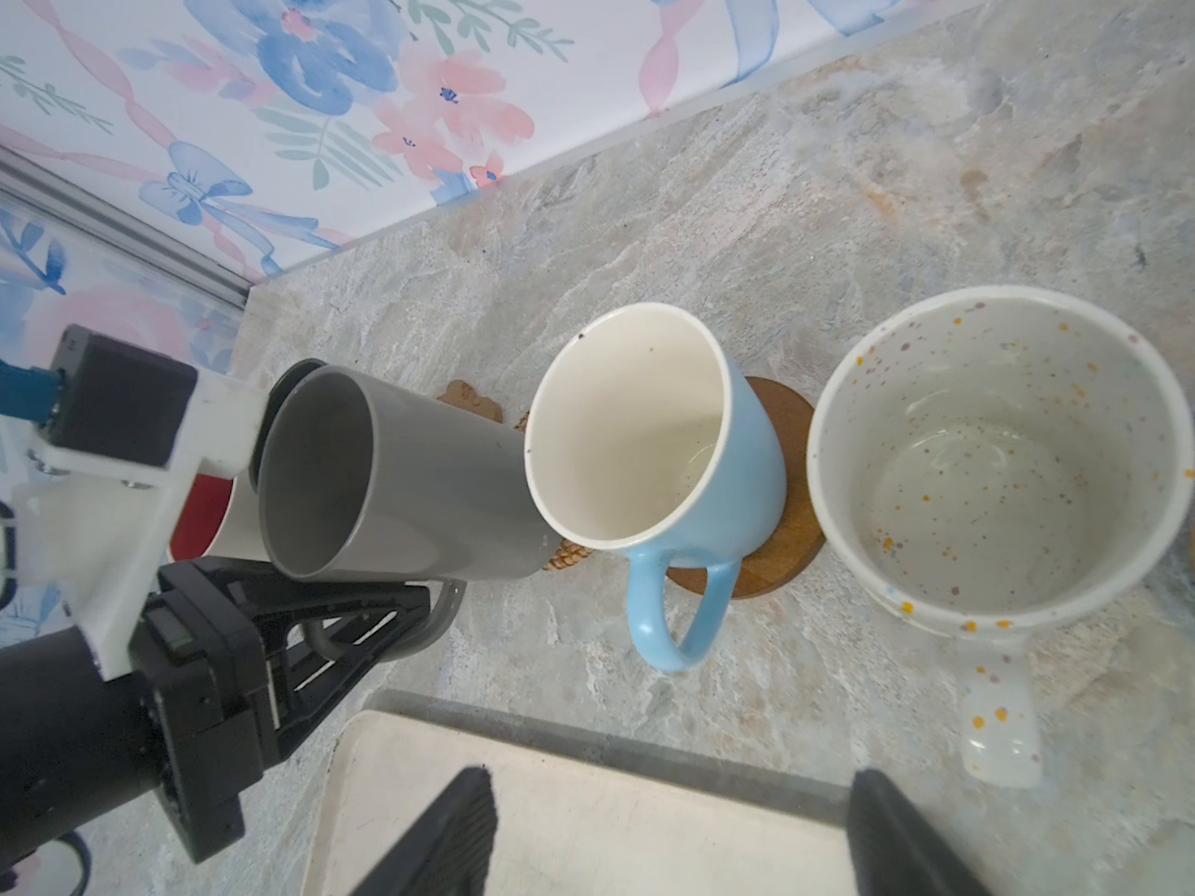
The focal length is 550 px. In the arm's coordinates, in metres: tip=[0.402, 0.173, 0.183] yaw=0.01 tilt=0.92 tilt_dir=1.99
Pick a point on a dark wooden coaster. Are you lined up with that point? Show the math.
Dark wooden coaster: at (784, 556)
Spot straight below the gripper: (844, 737)
Gap right in the picture ≈ -0.016 m
Gap up in the picture ≈ 0.073 m
Picture right, in the arm's axes = (cos(yaw), sin(yaw)) = (cos(0.01), sin(0.01)) = (1.000, 0.010)
Picture up, in the arm's axes = (-sin(yaw), cos(yaw)) = (-0.010, 1.000)
Move = gap right × picture right + gap up × picture up = -0.016 × (1.000, 0.010) + 0.073 × (-0.010, 1.000) = (-0.017, 0.073) m
Target = tip + move = (0.402, 0.173) + (-0.017, 0.073) = (0.385, 0.246) m
Length of the move = √((-0.017)² + 0.073²) = 0.075 m
Lined up (within 0.02 m)? 0.075 ≥ 0.02, so no
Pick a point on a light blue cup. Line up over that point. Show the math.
Light blue cup: at (654, 452)
Spot straight below the gripper: (844, 737)
Gap right in the picture ≈ -0.064 m
Gap up in the picture ≈ 0.118 m
Picture right, in the arm's axes = (cos(yaw), sin(yaw)) = (cos(0.01), sin(0.01)) = (1.000, 0.010)
Picture up, in the arm's axes = (-sin(yaw), cos(yaw)) = (-0.010, 1.000)
Move = gap right × picture right + gap up × picture up = -0.064 × (1.000, 0.010) + 0.118 × (-0.010, 1.000) = (-0.065, 0.117) m
Target = tip + move = (0.402, 0.173) + (-0.065, 0.117) = (0.337, 0.290) m
Length of the move = √((-0.065)² + 0.117²) = 0.134 m
Lined up before moving (within 0.02 m)? 0.134 ≥ 0.02, so no
